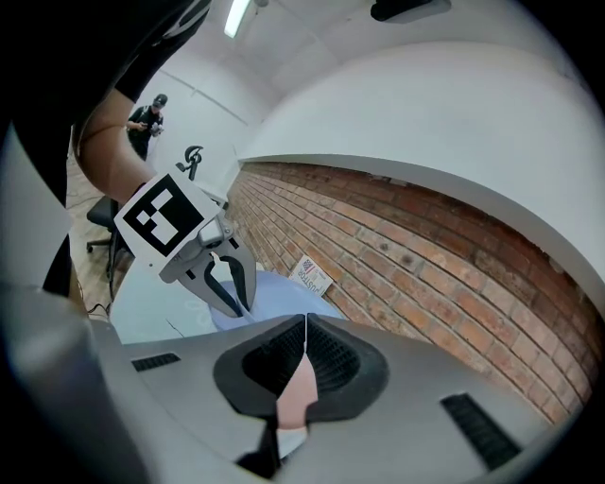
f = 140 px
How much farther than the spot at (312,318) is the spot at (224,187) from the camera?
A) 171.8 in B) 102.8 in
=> B) 102.8 in
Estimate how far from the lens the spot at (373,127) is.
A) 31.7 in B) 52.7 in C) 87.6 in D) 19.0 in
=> D) 19.0 in
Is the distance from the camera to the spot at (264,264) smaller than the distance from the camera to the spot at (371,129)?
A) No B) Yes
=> A) No
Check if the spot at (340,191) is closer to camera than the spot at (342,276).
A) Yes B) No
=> B) No
